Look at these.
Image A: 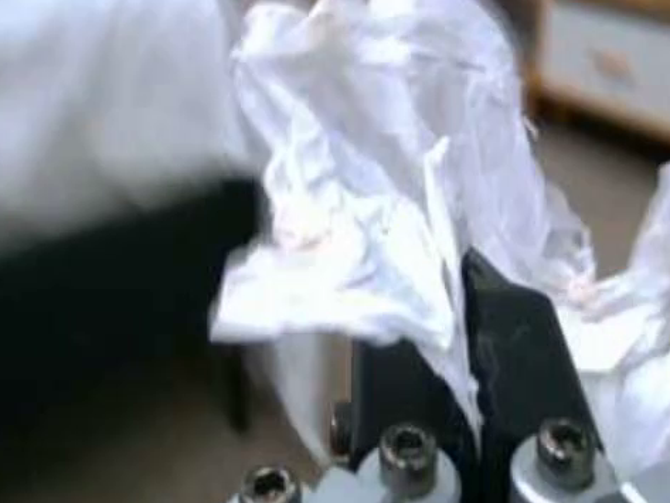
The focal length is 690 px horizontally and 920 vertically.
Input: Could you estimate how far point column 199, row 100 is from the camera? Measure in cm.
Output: Around 82.4 centimetres.
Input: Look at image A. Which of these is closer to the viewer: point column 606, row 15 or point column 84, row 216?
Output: Point column 84, row 216.
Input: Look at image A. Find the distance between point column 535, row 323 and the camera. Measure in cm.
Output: Around 11.9 centimetres.
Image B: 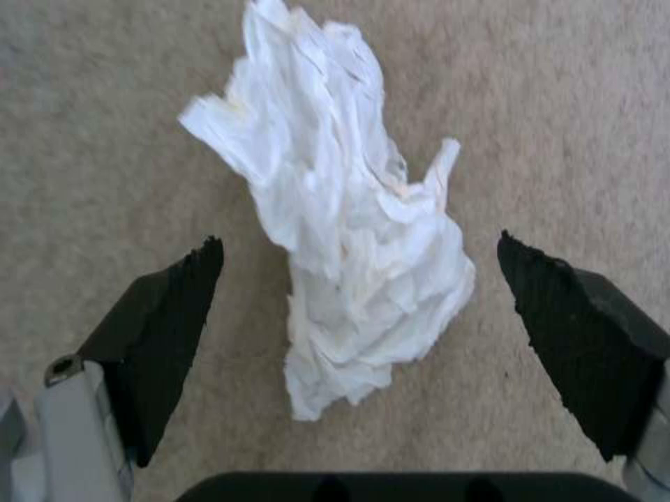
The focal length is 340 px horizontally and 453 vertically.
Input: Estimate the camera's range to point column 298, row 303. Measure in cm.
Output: Around 12.9 centimetres.
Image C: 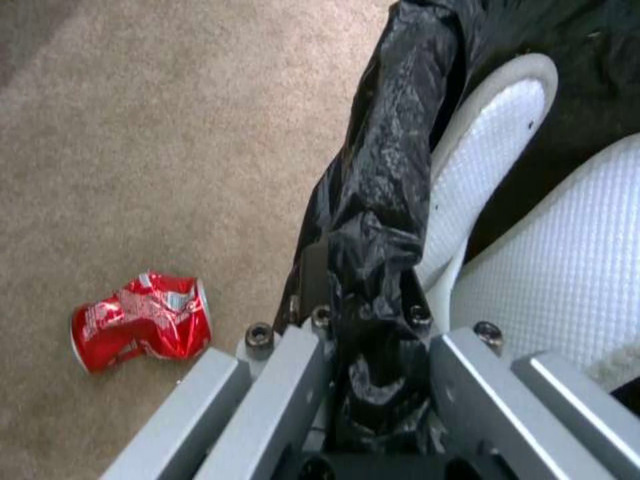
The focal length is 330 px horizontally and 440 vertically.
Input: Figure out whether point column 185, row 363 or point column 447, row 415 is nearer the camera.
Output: Point column 447, row 415.
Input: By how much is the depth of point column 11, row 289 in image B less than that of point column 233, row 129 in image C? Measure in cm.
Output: 38.3 centimetres.
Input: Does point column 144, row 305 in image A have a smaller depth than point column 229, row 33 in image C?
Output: Nope.
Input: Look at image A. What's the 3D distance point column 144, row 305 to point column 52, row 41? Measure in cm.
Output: Around 26.1 centimetres.
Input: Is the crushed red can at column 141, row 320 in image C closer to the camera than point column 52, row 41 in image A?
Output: Yep.
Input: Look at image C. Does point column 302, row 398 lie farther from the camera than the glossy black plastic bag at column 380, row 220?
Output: Nope.
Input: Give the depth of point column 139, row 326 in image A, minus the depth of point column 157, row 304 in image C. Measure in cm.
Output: 53.1 centimetres.
